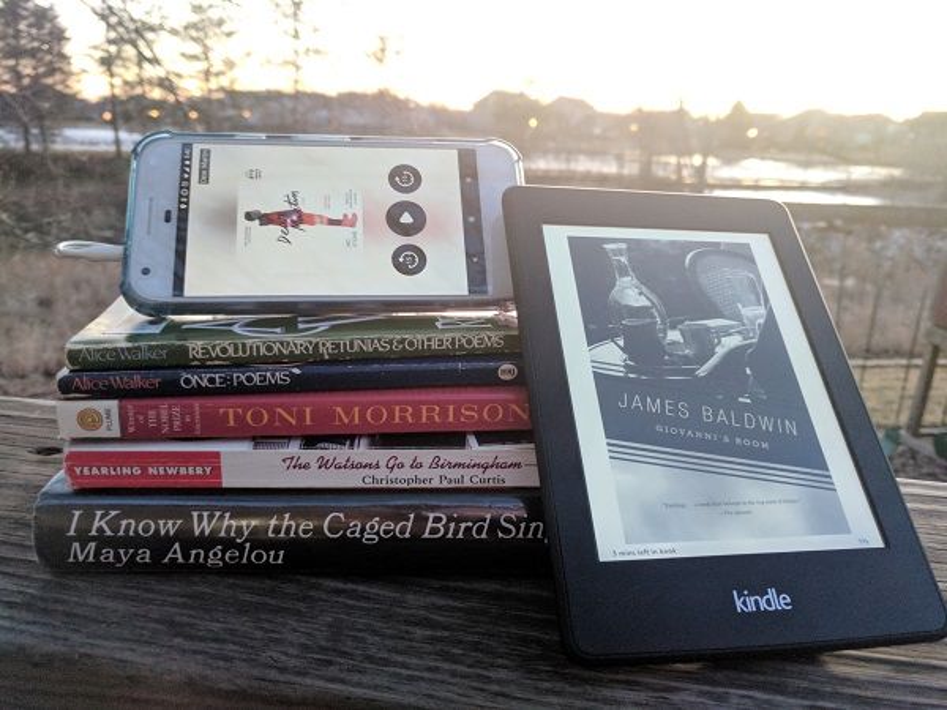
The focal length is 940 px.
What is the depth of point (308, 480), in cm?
33.3
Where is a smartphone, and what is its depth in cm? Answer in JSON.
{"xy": [314, 221], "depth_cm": 38.0}
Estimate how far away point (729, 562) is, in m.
0.302
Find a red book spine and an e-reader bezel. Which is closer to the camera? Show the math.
Red book spine: pixel (303, 415), depth ≈ 33.4 cm
E-reader bezel: pixel (707, 584), depth ≈ 29.6 cm
Compare the depths: 29.6 < 33.4
Closer to the camera: e-reader bezel
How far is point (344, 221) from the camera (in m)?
0.382
